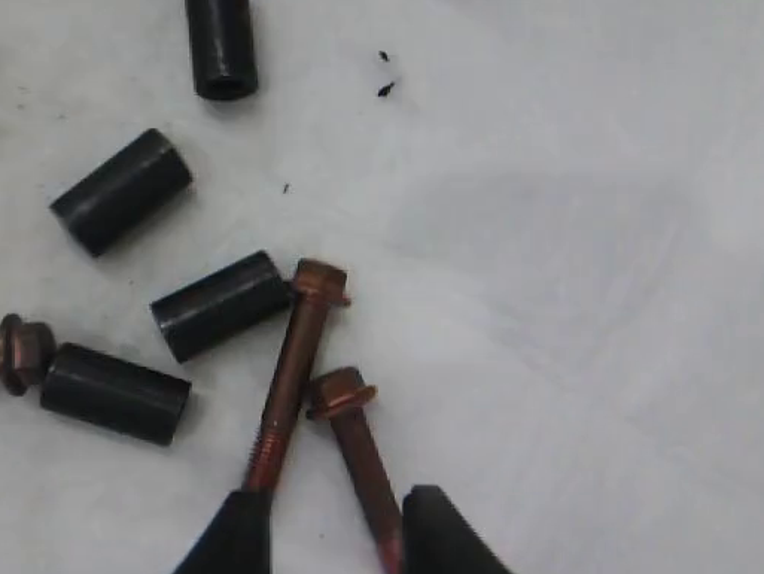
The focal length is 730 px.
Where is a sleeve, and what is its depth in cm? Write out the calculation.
Location: (219, 304)
Endpoints: (162, 336), (280, 276)
Size in pixels = √((280 - 162)² + (336 - 276)²) = 132 px
True size ≈ 3.4 cm
Depth = focal length × true size / size in pixels = 730 × 3.4 / 132 = 18.8 cm
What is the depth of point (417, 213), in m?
0.22
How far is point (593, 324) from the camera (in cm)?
22.3
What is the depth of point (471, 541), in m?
0.10
